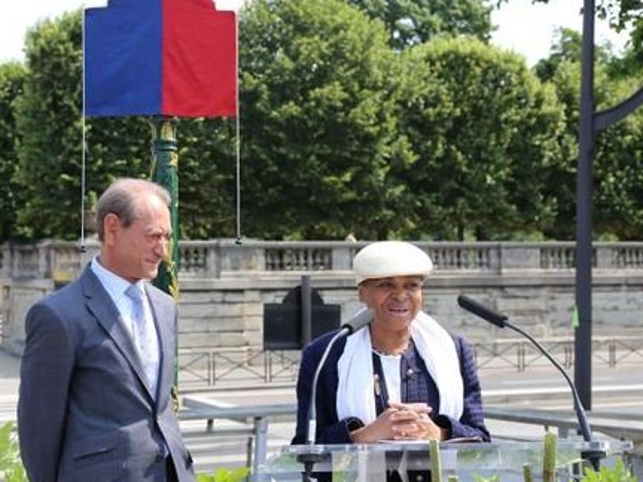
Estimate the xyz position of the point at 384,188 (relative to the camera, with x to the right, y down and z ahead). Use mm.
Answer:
(1983, -1658, 34679)

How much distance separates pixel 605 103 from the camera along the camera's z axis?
3956cm

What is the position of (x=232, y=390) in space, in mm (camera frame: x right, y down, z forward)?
(-1853, 3130, 22995)

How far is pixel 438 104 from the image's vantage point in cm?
3654

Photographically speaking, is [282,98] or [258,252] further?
[282,98]

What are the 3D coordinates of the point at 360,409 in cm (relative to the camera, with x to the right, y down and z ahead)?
(12, 51, 335)

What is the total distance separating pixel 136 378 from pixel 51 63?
3167 cm

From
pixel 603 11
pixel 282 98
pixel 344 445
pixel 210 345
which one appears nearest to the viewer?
pixel 344 445

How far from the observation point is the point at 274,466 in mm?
2882

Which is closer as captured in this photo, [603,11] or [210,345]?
[603,11]

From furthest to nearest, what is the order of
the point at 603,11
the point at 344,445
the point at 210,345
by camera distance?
the point at 210,345
the point at 603,11
the point at 344,445

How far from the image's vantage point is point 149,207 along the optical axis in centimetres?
336

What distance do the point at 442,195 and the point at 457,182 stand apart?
2.33ft

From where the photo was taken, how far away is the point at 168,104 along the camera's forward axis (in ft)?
20.8

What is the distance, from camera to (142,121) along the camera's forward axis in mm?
33109

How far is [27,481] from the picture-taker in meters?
3.71

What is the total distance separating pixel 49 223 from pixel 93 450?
33.2 meters

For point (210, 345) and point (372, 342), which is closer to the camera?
point (372, 342)

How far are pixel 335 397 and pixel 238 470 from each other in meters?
0.51

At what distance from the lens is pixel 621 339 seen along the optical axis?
103 ft

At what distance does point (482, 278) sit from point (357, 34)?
30.9 ft

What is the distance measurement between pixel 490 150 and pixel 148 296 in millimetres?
33795

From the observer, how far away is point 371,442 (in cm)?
316
